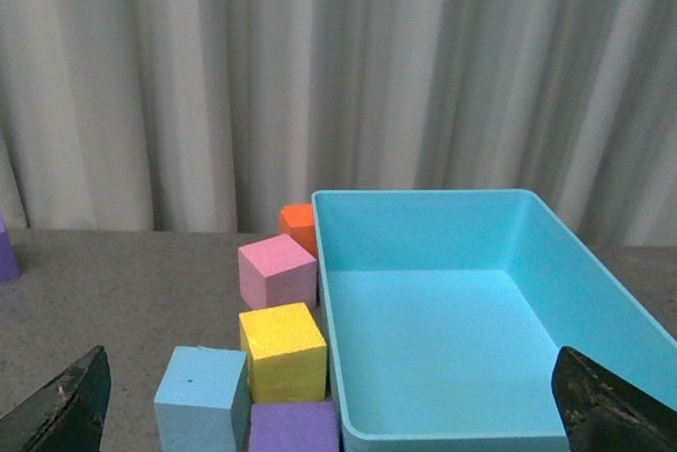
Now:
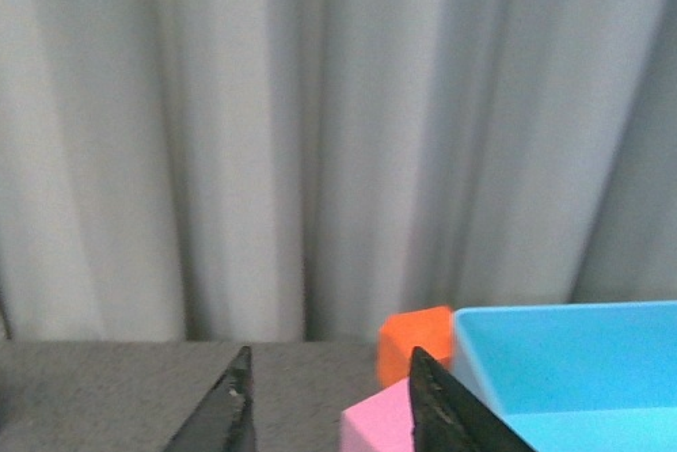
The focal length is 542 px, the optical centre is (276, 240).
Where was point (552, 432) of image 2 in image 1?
[386, 280]
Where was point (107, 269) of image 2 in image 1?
[98, 173]
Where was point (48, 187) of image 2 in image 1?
[59, 114]
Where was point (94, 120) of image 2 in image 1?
[90, 67]
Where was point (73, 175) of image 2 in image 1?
[76, 104]
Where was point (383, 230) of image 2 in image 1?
[289, 153]
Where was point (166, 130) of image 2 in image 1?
[138, 78]
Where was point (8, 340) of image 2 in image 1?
[28, 228]
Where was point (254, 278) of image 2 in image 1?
[199, 184]
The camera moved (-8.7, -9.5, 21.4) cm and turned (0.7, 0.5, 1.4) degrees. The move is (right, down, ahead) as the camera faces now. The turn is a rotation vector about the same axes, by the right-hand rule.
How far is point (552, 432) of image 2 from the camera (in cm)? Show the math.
In image 1: (386, 280)
Lens distortion: small
Without the rotation = (386, 280) rotated by (-0.7, -0.5, -1.4) degrees = (382, 284)
Disparity in x = 382 - 552 = -170 px
Pixels from centre = 382 - 276 = 106 px
Depth = (focal length * move right - pixels from centre * move ahead) / disparity = (542 * (-8.7) - 106 * 21.4) / (-170) = (-4715.4 - 2268.4) / (-170) = -6983.8 / (-170) = 41.1 cm
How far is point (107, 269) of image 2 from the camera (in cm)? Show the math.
In image 1: (98, 173)
Lens distortion: small
Without the rotation = (98, 173) rotated by (-0.7, -0.5, -1.4) degrees = (91, 184)
Disparity in y = 184 - 269 = -85 px
Pixels from centre = 184 - 240 = -56 px
Depth = (focal length * move down - pixels from centre * move ahead) / disparity = (542 * (-9.5) - (-56) * 21.4) / (-85) = (-5149 - (-1198.4)) / (-85) = -3950.6 / (-85) = 46.5 cm
